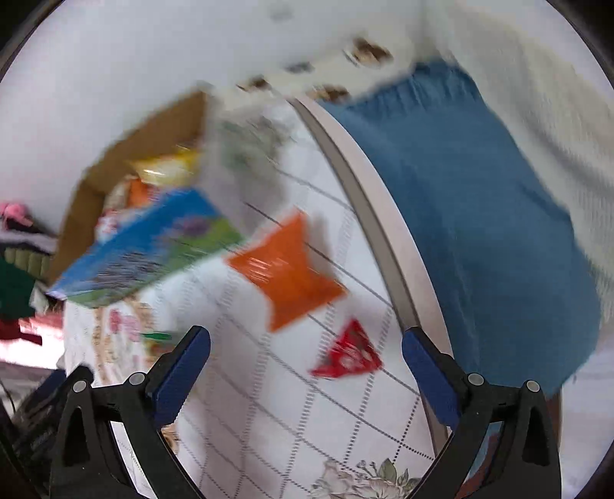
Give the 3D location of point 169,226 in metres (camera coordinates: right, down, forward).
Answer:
(-0.123, -0.031, 0.186)

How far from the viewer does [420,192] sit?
0.764 ft

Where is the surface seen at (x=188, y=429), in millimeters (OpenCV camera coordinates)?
(-162, 232, 234)

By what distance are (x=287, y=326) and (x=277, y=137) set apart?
0.28m

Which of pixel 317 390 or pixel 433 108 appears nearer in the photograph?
pixel 317 390

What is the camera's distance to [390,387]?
19.7 cm

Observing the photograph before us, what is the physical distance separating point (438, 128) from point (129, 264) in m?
0.90

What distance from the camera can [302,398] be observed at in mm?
215

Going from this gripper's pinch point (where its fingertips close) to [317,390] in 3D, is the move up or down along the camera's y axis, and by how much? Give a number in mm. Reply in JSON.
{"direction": "down", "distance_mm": 94}

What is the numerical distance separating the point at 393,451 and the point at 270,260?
23.7cm

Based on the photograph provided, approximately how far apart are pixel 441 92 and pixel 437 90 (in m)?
0.02

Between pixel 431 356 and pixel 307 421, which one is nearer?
pixel 431 356

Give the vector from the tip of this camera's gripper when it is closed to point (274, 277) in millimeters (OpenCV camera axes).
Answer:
(-30, -21, 85)

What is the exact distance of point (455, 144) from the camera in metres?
0.59

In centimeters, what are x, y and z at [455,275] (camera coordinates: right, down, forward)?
(15.3, 1.5, 20.7)

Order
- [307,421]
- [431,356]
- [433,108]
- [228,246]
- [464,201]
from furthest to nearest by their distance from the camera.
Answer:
[433,108] > [464,201] > [228,246] > [307,421] > [431,356]

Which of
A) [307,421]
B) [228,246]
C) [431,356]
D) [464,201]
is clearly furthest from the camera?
[464,201]

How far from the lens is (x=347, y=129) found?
0.30 meters

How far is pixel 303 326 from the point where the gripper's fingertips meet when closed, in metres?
0.11

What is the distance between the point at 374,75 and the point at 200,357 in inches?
40.87

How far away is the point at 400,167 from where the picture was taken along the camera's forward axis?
25.4 centimetres

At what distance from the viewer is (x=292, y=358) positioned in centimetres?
22.6

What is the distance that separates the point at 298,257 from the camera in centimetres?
20.4

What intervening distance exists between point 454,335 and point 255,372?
208 mm

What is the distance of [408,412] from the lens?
18.5 centimetres

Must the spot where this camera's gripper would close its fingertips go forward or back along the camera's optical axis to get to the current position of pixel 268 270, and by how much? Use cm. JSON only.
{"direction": "forward", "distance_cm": 8.5}
